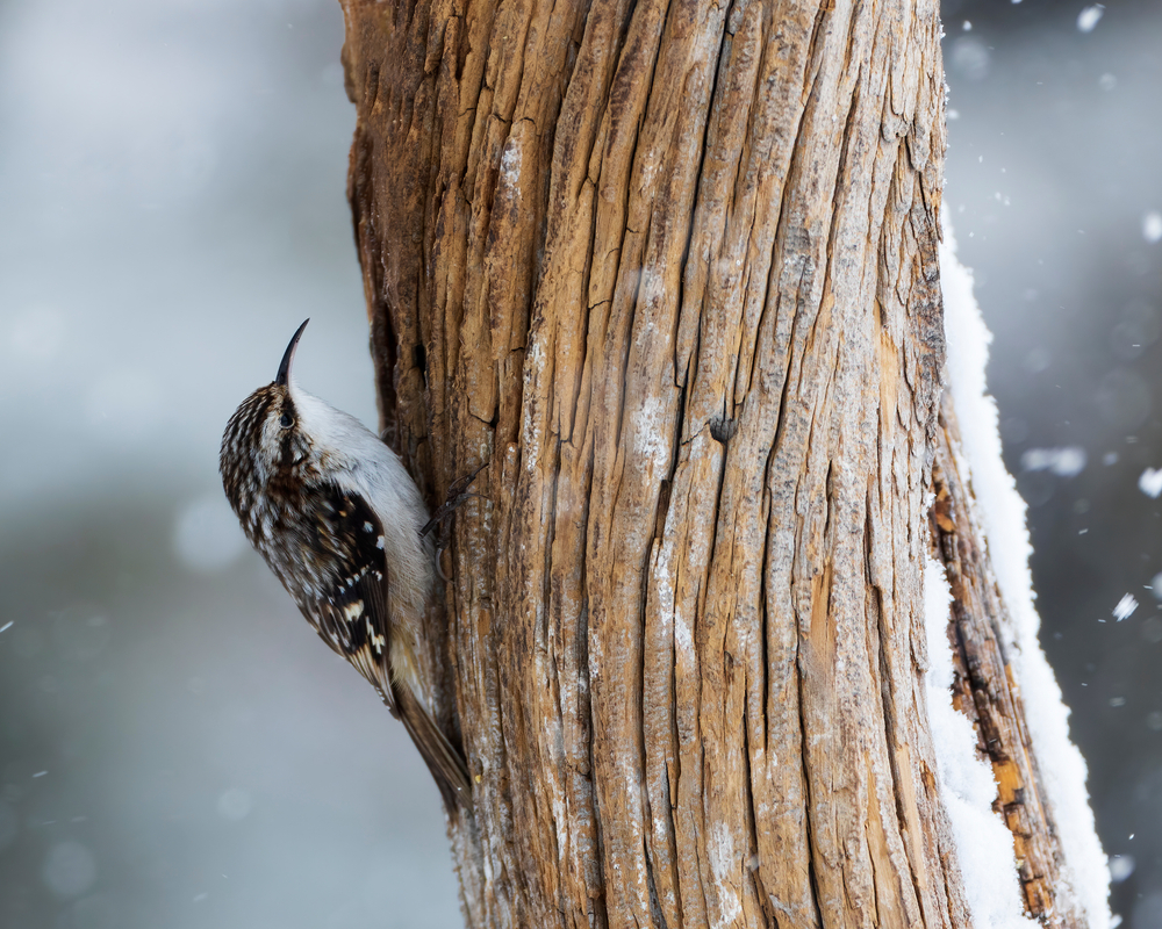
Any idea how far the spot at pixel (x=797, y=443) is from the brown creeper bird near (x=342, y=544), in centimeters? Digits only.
11.2

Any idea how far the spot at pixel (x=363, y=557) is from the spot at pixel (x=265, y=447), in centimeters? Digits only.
3.8

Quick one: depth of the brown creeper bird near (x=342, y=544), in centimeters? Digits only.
21.0

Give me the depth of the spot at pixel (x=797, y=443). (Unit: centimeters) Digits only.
14.7

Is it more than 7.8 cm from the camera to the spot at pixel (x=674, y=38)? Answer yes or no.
Yes.

